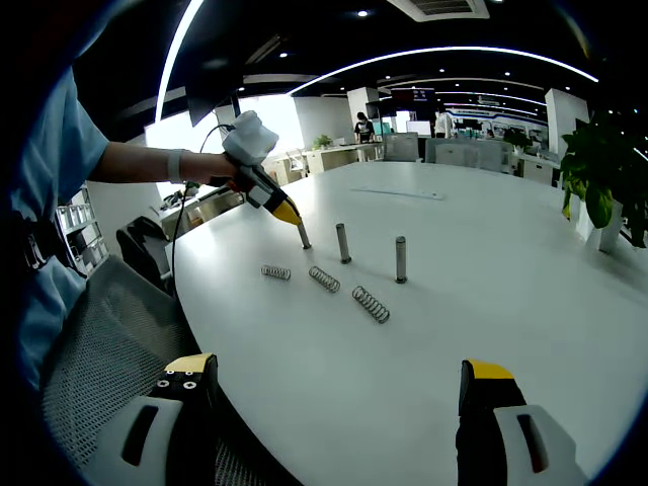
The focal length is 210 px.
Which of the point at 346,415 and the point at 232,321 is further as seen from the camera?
the point at 232,321

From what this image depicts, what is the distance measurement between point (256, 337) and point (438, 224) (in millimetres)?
352

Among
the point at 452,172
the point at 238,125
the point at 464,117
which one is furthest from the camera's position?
the point at 464,117

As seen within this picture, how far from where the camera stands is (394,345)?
0.180m

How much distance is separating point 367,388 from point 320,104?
5.787 meters

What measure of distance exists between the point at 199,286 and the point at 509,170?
4.368 feet

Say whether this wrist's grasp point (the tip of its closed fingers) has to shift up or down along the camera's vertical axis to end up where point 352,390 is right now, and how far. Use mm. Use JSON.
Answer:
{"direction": "down", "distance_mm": 46}

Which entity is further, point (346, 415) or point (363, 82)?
point (363, 82)

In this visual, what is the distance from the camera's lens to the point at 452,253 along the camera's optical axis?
0.925 ft

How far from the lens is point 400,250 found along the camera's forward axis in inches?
9.13

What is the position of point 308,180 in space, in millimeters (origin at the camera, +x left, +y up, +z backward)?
(113, 343, -906)

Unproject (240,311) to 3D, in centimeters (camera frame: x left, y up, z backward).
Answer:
(12.2, -7.0, -25.7)

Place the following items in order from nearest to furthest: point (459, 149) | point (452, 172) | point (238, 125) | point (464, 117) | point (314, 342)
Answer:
point (314, 342) < point (238, 125) < point (452, 172) < point (459, 149) < point (464, 117)

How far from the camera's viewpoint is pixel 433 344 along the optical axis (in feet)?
0.560

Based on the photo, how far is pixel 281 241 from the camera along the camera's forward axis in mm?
415

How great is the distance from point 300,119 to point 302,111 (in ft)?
0.750

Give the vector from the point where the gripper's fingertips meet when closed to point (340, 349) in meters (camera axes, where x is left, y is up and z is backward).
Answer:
(-0.002, -0.024, -0.062)

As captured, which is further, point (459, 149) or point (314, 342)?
point (459, 149)

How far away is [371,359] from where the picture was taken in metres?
0.173

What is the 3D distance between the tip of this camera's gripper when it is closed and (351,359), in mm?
60

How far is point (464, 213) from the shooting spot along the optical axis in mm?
390

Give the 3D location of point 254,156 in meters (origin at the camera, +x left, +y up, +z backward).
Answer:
(0.115, 0.148, -0.273)

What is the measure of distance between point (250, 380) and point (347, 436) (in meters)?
0.104

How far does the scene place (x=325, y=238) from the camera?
0.391 m

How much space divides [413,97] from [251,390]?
9.436 ft

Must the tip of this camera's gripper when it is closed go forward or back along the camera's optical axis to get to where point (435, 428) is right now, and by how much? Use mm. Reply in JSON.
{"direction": "back", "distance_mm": 20}

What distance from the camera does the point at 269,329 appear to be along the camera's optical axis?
0.223 meters
